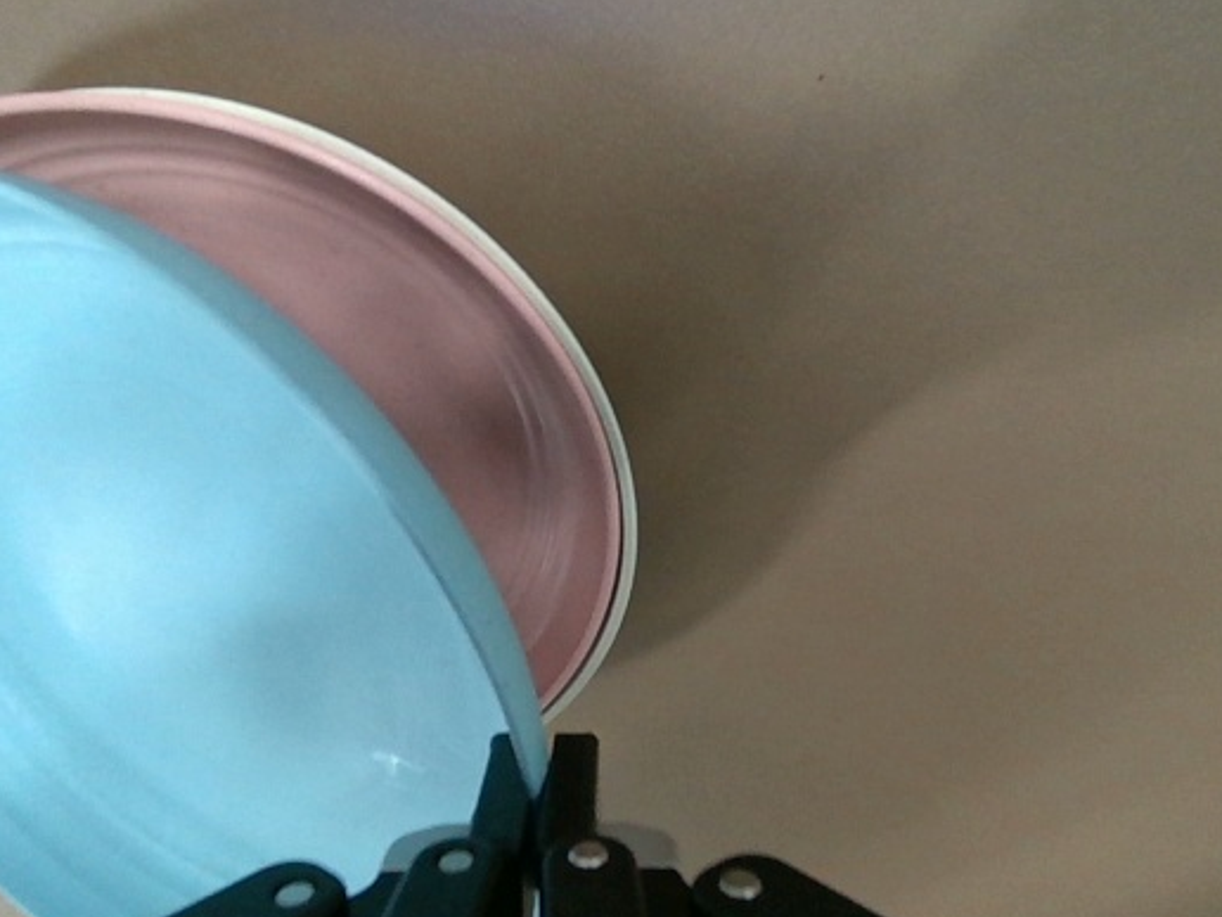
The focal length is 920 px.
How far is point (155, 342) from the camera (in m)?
0.158
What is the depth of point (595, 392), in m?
0.182
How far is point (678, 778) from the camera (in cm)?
27.7
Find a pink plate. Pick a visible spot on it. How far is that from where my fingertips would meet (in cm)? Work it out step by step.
Where the fingertips would meet: at (547, 778), depth ≈ 16.4 cm
Pink plate: at (346, 245), depth ≈ 18.6 cm
Ahead = object depth - fingertip depth = 18.6 - 16.4 = 2.2 cm
Right of the fingertips ≈ -4.2 cm
Down from the fingertips ≈ -10.0 cm
Total distance = √(ahead² + right² + down²) = √(2.2² + (-4.2)² + (-10.0)²) = 11.1 cm
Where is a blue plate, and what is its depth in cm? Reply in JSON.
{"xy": [178, 631], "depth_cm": 19.5}
